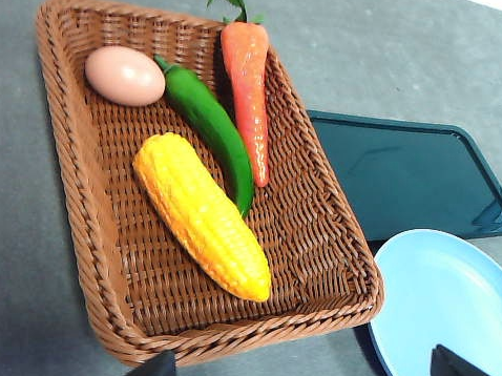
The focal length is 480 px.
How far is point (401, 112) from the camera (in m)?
0.609
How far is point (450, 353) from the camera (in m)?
0.114
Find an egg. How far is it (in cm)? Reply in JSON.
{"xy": [123, 75], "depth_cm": 37.0}
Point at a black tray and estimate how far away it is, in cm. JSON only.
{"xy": [409, 178], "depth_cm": 54.0}
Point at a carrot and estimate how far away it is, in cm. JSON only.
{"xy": [251, 95], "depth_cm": 40.7}
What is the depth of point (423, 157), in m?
0.575
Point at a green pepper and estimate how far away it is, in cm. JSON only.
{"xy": [210, 124], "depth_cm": 39.5}
